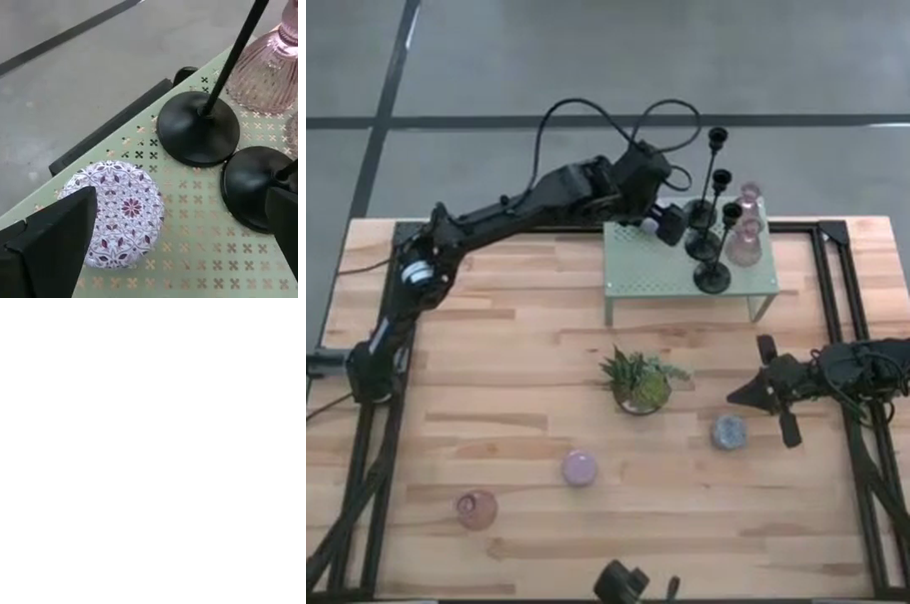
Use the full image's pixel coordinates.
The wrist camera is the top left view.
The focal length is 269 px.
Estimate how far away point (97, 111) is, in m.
1.30
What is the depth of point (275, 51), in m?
0.21
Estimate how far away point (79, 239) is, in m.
0.09
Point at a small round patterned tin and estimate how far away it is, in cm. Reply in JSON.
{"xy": [116, 214], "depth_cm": 15.2}
